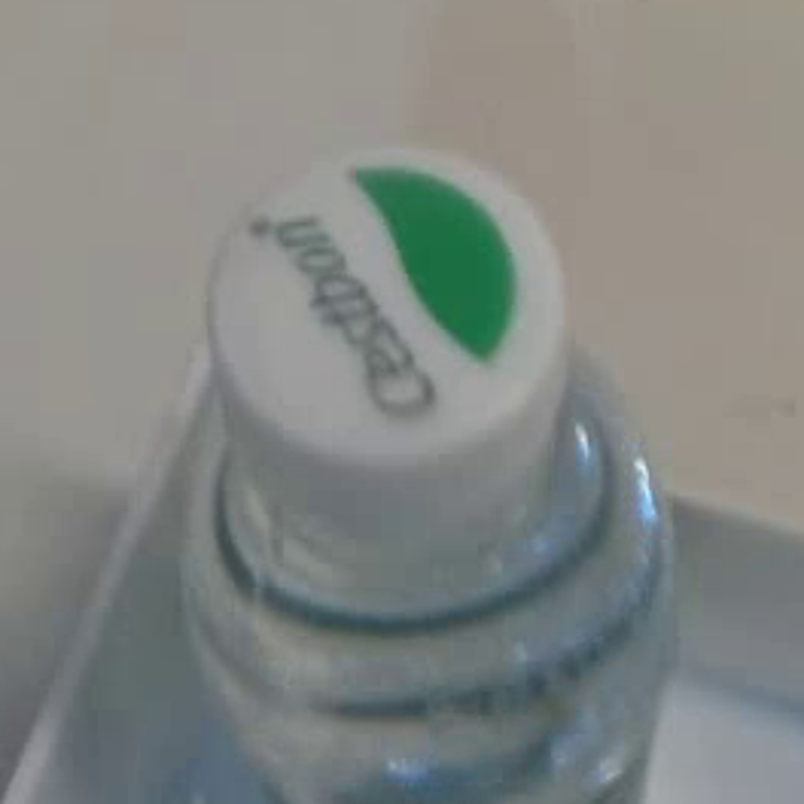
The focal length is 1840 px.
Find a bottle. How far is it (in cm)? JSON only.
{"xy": [427, 601], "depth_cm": 19.1}
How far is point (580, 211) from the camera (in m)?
0.38
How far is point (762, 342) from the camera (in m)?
0.36
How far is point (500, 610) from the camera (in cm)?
19.4
